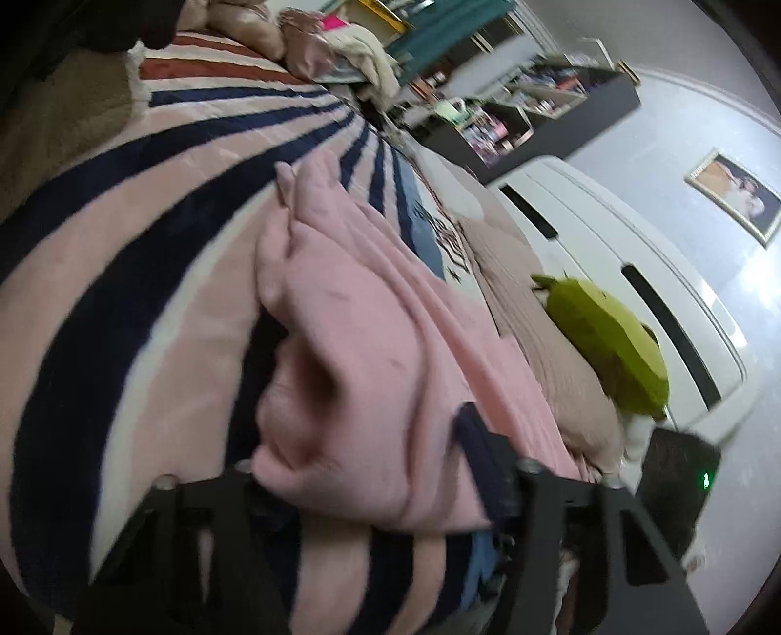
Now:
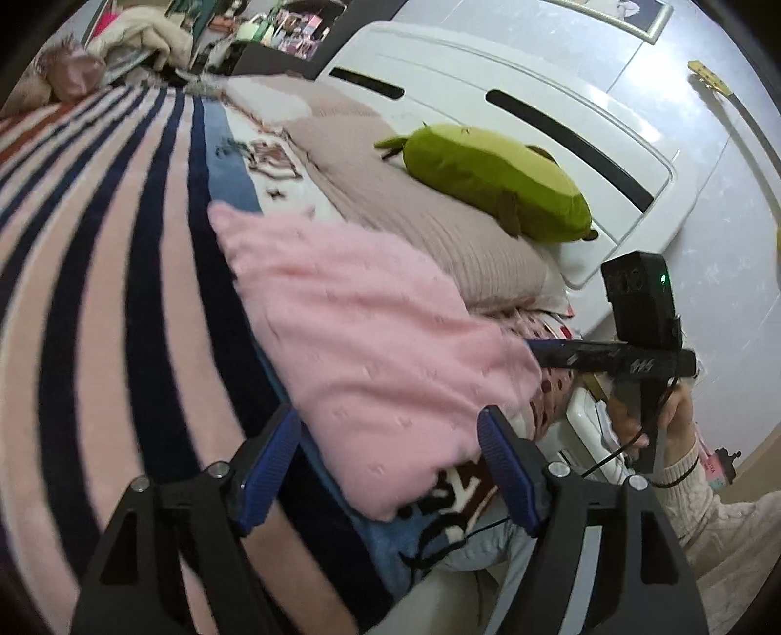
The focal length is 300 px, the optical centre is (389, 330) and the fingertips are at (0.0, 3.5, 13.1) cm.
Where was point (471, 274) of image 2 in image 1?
[573, 408]
